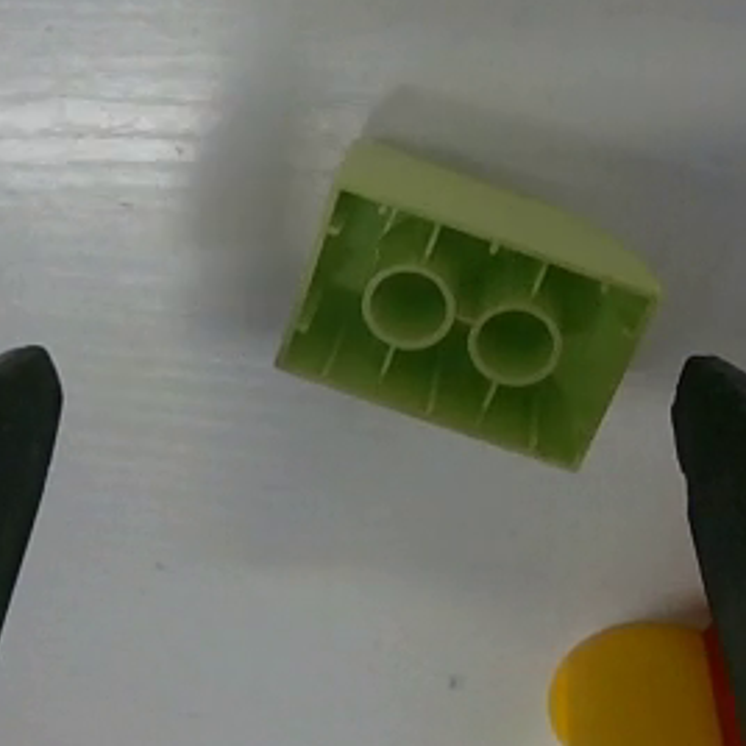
Operator: Looking at the light green brick, how wide is it?
Robot: around 4.7cm
Operator: Distance of the table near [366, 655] from the lens?
Robot: around 20.5cm
Operator: Kindly provide the distance between the table and the light green brick near [469, 310].
Robot: around 8.5cm
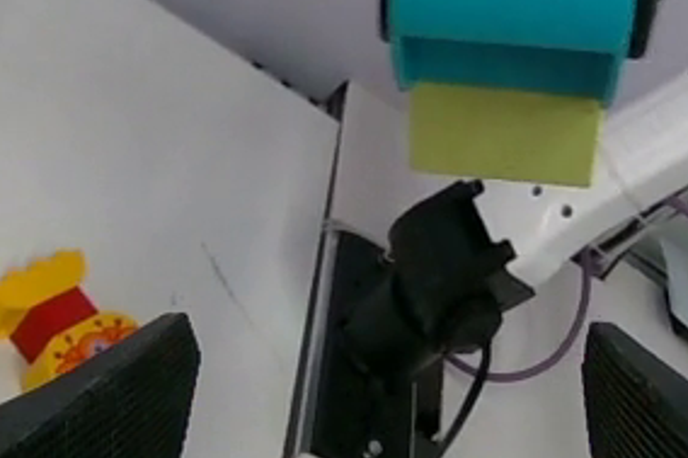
Operator: Distance of the light green brick from the lens?
Robot: around 15.9cm
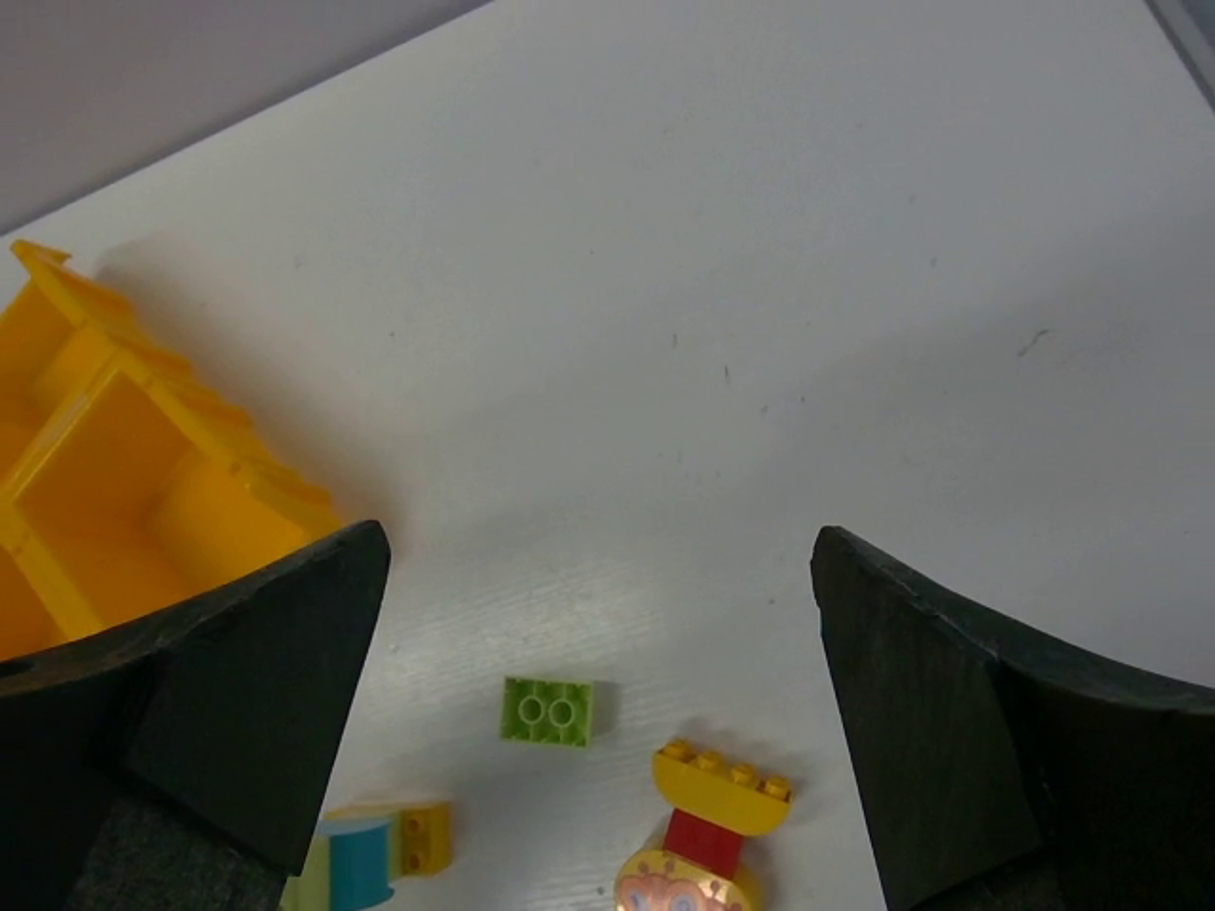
Operator: Distance of the green brick from the lens?
Robot: around 36.7cm
